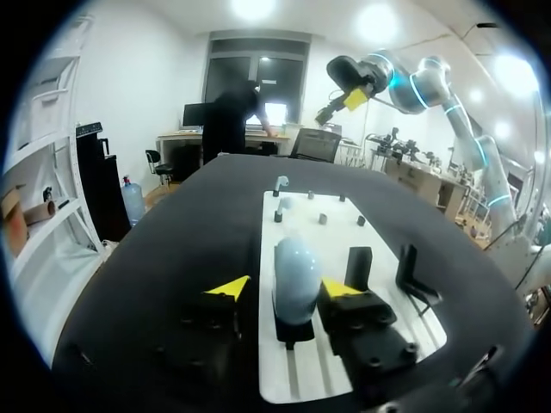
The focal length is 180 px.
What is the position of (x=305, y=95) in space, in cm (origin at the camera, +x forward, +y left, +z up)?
(227.2, -31.5, 168.7)

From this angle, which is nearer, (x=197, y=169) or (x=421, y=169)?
(x=421, y=169)

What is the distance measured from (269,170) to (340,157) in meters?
2.330

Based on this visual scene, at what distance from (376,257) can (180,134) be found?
2267 mm

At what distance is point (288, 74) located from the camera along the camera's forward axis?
2.177 meters

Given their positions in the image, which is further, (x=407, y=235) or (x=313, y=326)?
(x=407, y=235)

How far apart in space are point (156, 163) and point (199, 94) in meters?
1.327

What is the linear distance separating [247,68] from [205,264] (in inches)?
119.00

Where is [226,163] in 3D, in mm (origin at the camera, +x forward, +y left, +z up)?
(517, 172, 144)

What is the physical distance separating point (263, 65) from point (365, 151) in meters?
2.061

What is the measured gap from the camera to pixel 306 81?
216.7 cm

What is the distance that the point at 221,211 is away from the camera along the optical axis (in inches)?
9.84

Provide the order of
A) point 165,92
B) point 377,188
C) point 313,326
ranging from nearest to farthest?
point 313,326
point 377,188
point 165,92

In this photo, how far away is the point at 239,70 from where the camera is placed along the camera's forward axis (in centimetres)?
213.6

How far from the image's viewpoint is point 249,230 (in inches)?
8.54

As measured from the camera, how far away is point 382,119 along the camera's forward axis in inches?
91.59

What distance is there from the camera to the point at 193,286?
0.129 metres

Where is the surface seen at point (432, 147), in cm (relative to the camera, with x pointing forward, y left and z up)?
(236.6, -276.7, 117.1)

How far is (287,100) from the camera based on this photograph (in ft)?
7.776

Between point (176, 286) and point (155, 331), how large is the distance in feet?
0.159

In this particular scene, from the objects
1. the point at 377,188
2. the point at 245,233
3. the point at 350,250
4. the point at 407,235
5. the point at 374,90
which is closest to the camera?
the point at 350,250

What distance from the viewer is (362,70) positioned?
261 mm

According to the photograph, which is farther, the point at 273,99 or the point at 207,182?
the point at 273,99
